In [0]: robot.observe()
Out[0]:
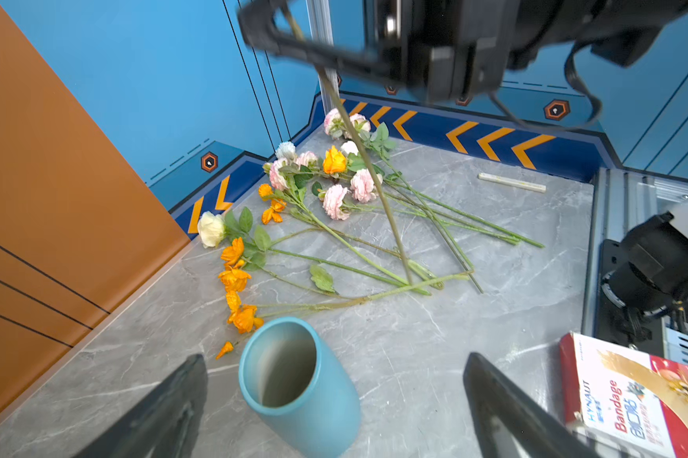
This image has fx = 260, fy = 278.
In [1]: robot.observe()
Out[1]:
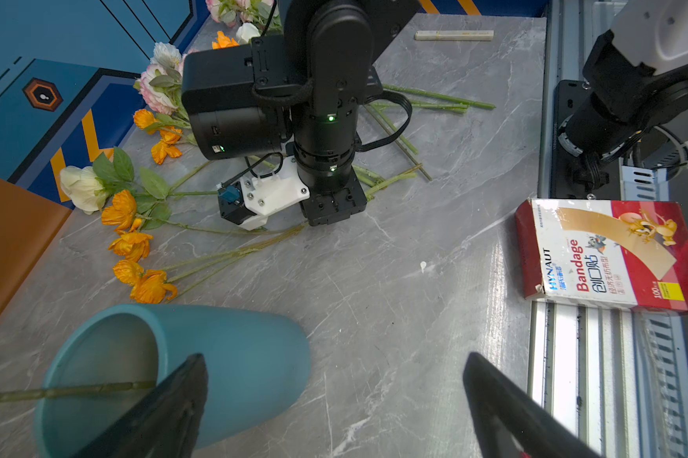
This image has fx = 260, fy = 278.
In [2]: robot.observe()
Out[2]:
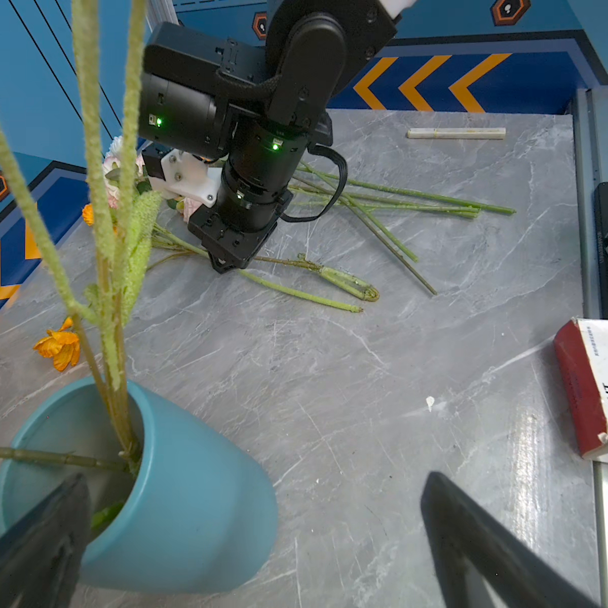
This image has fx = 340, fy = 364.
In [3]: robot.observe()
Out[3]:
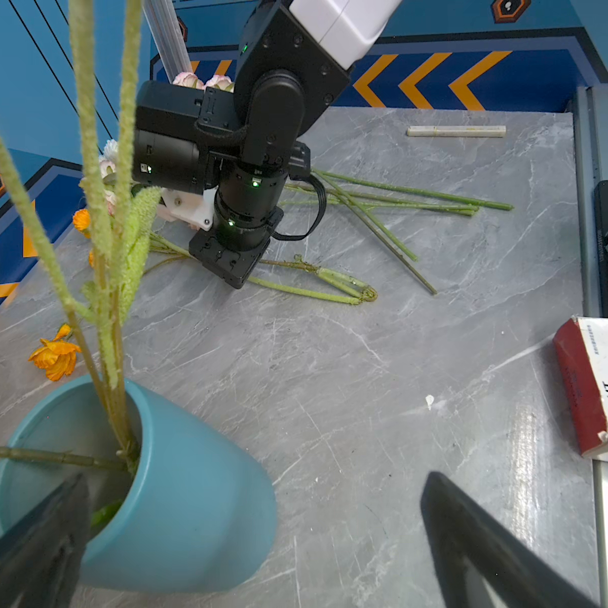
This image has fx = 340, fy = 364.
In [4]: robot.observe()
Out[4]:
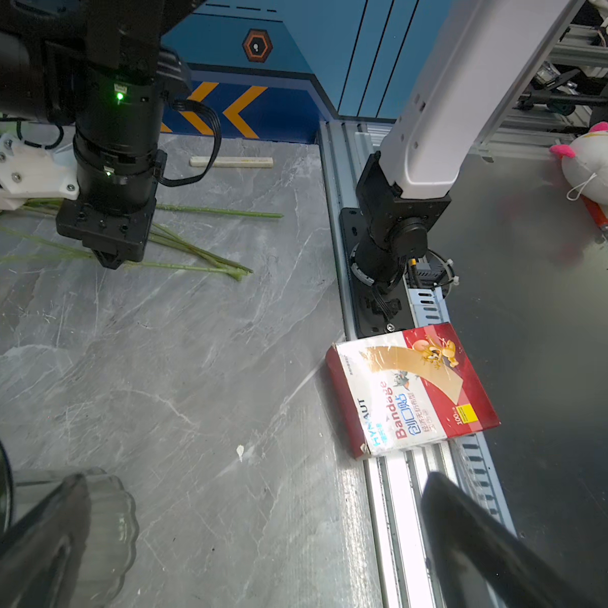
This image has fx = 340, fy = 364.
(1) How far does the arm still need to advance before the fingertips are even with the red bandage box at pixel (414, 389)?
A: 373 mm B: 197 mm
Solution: B
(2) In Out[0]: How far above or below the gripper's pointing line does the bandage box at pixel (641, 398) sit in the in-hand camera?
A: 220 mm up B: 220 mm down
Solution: B
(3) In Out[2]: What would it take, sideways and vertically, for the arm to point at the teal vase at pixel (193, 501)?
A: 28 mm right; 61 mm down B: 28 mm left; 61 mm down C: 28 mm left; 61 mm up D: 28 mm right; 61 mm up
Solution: B
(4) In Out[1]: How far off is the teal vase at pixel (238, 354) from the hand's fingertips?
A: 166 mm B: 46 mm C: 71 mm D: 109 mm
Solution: D
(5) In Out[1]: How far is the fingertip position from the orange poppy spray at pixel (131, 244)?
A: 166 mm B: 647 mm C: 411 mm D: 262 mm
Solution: C
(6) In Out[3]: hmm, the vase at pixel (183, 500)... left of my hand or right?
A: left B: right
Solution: A
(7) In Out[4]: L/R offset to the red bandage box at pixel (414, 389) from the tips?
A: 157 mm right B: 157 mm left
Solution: A
